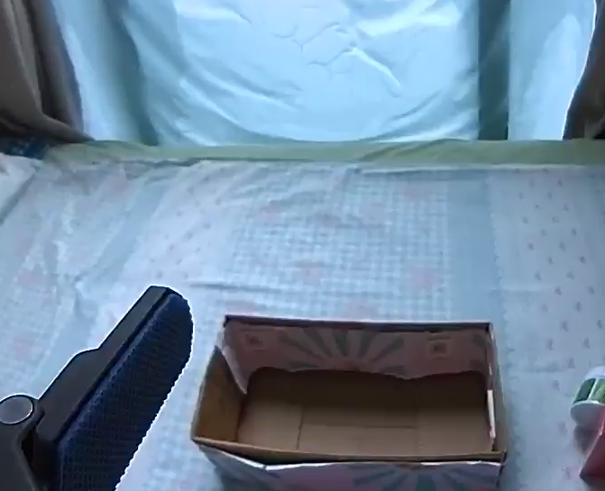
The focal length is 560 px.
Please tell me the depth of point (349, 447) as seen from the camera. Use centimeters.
64.4cm

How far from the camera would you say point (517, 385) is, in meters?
0.676m

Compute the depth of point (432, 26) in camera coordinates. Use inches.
42.7in

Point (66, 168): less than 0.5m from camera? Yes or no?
no

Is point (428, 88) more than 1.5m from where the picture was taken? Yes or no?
no

